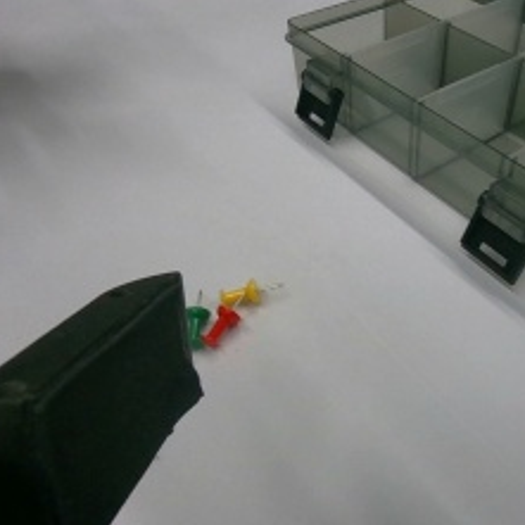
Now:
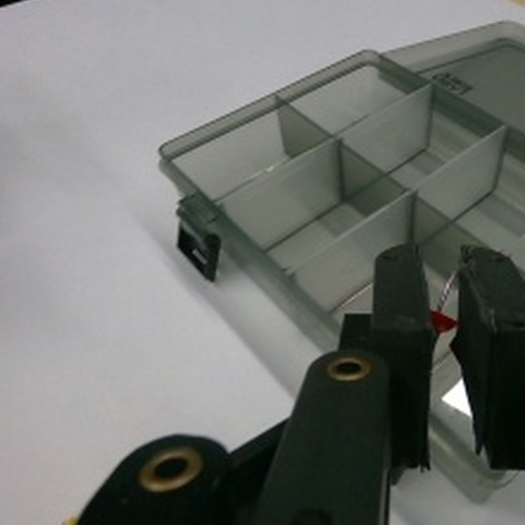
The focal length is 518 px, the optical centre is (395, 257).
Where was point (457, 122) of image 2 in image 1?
out of view
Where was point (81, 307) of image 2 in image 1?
[208, 155]
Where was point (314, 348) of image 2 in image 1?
[425, 192]
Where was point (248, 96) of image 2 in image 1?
hidden
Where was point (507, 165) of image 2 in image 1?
out of view
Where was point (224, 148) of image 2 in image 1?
[338, 32]
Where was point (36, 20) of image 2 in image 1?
out of view
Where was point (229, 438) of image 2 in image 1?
[353, 250]
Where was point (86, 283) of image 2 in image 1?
[210, 139]
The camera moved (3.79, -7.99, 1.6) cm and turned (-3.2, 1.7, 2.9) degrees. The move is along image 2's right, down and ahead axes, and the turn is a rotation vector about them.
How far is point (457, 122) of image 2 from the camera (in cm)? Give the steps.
In image 1: out of view, so can't triangulate
Depth ≈ 26.8 cm
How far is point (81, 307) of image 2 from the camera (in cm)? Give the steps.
In image 1: (208, 155)
Lens distortion: small
Corrected for the turn = (208, 155) rotated by (3.2, -1.7, -2.9) degrees = (182, 134)
Parallax in y = 134 - 307 = -173 px
Pixels from centre = 134 - 257 = -123 px
Depth = (focal length × move down - pixels from centre × move ahead) / parallax = (518 × (-7.99) - (-123) × 1.6) / (-173) = (-4138.82 - (-196.8)) / (-173) = -3942.02 / (-173) = 22.8 cm
